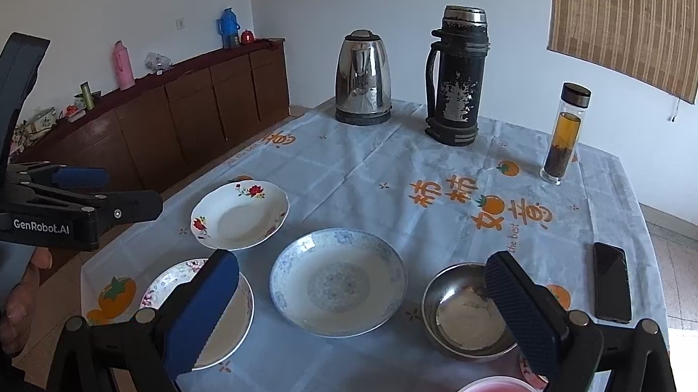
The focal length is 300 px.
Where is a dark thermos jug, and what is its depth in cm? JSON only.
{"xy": [453, 105], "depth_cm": 65.7}
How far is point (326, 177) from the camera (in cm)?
60.1
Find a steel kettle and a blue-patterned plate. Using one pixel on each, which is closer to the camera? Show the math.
Steel kettle: at (362, 90), depth: about 78.1 cm
Blue-patterned plate: at (338, 282), depth: about 38.3 cm
Comparison: 38.3 < 78.1
Closer to the camera: blue-patterned plate
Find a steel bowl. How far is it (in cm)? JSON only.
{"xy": [467, 327], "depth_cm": 29.6}
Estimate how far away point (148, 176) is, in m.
1.725
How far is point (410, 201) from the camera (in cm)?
53.0
